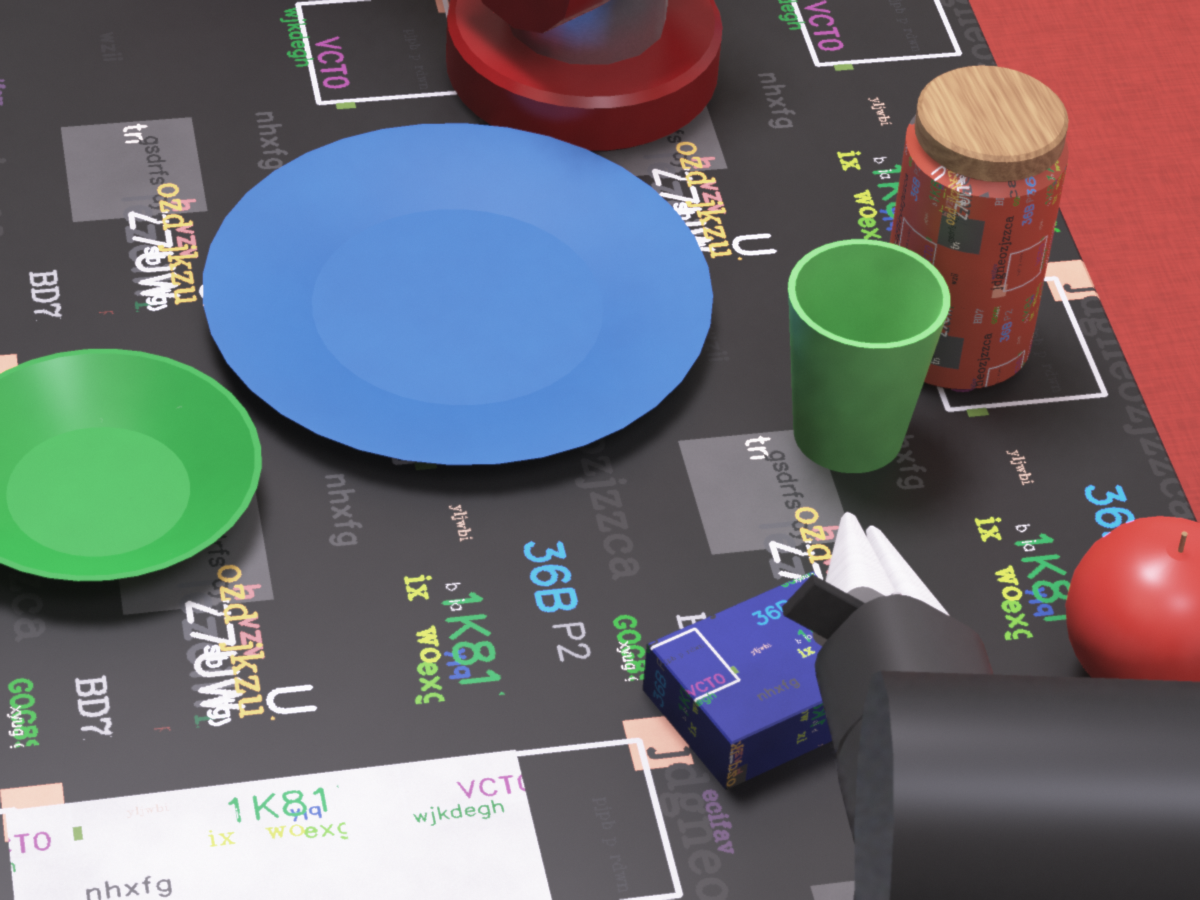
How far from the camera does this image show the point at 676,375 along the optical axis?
1.56 metres

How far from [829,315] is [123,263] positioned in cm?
34.0

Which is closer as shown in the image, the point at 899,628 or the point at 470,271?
the point at 899,628

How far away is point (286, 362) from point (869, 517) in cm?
27.6

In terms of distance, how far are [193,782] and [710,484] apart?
28.5 cm

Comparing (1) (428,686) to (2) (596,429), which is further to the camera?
(2) (596,429)

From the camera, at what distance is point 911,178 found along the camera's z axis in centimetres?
152.1

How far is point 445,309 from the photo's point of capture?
160.2cm

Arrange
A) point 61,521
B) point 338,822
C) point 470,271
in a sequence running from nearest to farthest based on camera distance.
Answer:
point 338,822
point 61,521
point 470,271

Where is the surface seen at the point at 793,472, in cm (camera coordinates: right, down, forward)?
(8.8, 1.0, 154.3)

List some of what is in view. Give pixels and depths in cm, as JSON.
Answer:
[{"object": "plate", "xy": [457, 294], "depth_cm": 161.0}]

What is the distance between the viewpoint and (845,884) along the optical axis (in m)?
1.38

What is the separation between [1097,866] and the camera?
0.85 metres

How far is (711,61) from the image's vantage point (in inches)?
67.09

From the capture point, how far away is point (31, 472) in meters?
1.51

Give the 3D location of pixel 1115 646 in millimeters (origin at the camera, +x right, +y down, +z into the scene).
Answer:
(214, 81, 1411)

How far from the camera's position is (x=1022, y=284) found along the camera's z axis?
5.064 ft

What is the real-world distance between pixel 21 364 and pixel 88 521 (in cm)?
8.9
